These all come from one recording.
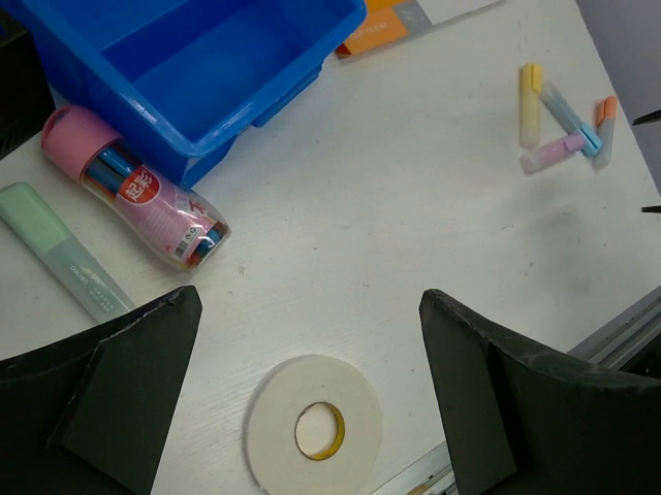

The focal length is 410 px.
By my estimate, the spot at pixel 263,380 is 0.303 meters from the camera.
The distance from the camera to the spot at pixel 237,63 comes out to 0.344 meters.
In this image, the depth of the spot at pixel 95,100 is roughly 0.251 meters.
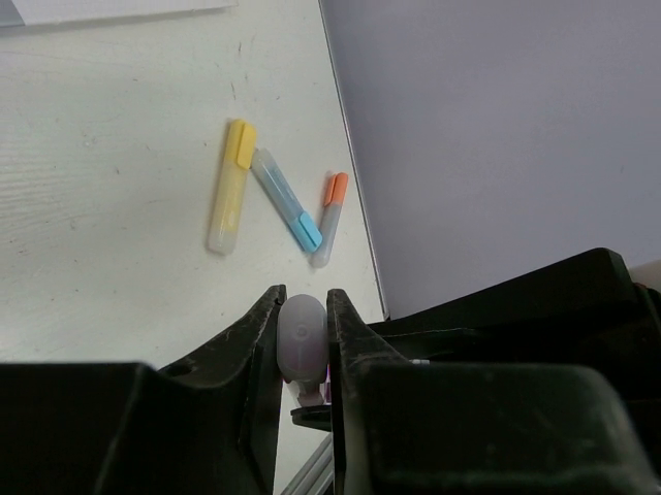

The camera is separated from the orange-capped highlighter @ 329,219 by 0.451 meters.
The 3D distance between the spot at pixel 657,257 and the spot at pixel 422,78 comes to 0.346 meters.
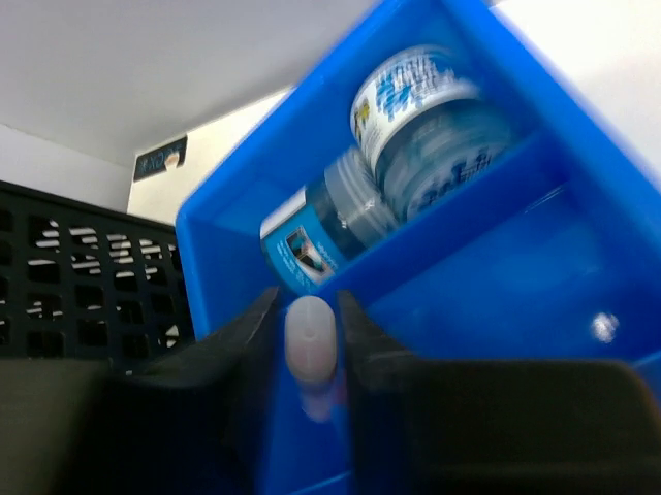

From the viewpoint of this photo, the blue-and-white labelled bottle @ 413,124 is 0.176 meters away.
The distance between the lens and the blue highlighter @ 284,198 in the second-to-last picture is 0.391 meters.
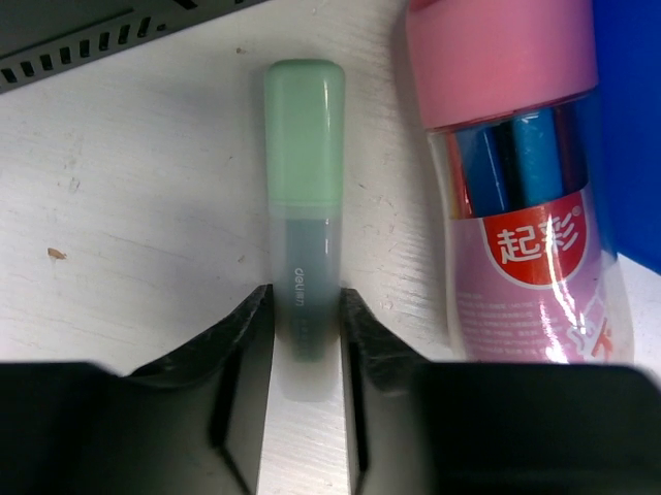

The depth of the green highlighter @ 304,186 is 0.122 meters.
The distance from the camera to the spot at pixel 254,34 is 0.126 meters.
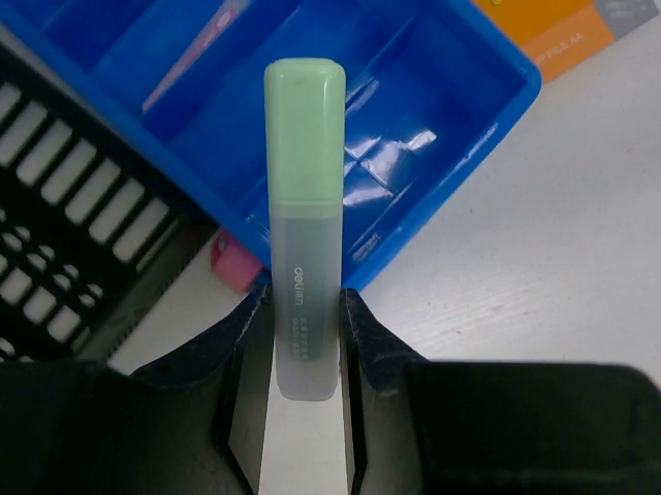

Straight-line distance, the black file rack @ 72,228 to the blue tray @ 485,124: 0.317 meters.
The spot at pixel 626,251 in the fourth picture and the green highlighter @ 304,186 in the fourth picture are 0.087 meters apart.
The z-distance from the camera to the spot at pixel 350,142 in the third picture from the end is 0.234 meters.
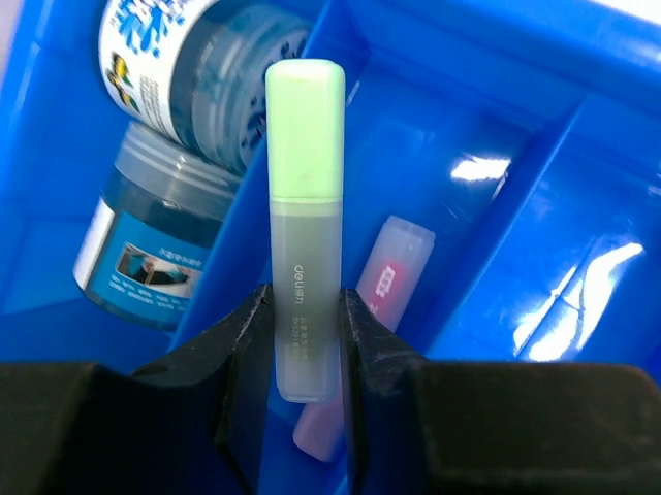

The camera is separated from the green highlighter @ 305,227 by 0.125 meters.
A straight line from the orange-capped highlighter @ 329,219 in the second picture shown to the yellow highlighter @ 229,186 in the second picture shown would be 0.146 meters long.
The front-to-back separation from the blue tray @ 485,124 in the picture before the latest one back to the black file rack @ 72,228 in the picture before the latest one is 0.056 meters.
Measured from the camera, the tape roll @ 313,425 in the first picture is 0.309 meters away.
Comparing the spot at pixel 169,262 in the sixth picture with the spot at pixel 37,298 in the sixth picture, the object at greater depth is the spot at pixel 37,298 in the sixth picture.
